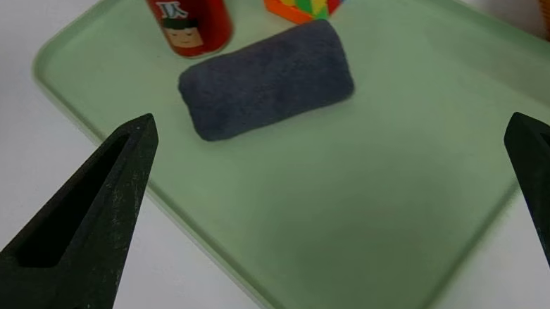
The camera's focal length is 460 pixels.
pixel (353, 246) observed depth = 0.29 m
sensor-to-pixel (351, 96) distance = 0.34 m
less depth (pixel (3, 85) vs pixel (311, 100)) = pixel (311, 100)
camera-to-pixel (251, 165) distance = 0.33 m
